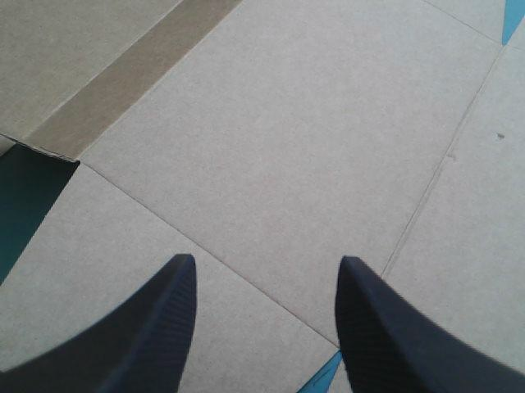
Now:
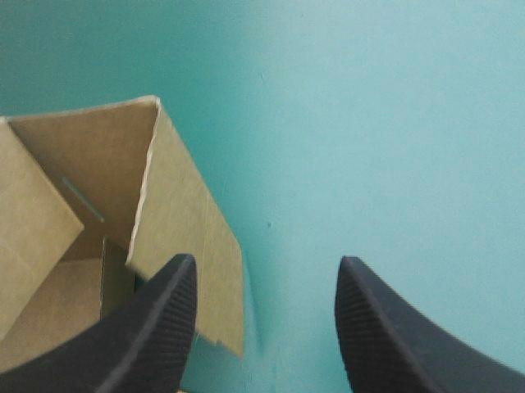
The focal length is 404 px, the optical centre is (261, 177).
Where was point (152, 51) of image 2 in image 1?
out of view
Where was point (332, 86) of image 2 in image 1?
out of view
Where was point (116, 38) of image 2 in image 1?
out of view
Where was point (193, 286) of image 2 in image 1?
on the gripper
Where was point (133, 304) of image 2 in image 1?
on the gripper
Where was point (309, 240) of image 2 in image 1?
[413, 49]
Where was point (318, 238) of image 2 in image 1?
[424, 50]
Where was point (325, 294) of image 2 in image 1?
[424, 96]
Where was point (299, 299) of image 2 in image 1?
[393, 93]
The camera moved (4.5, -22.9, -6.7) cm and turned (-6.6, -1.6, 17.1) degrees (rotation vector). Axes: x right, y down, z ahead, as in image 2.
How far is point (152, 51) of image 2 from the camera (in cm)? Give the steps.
Match in image 1: out of view, so can't triangulate
Estimated depth ≈ 50.7 cm
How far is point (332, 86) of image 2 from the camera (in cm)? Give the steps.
Match in image 1: out of view, so can't triangulate
Estimated depth ≈ 43.3 cm
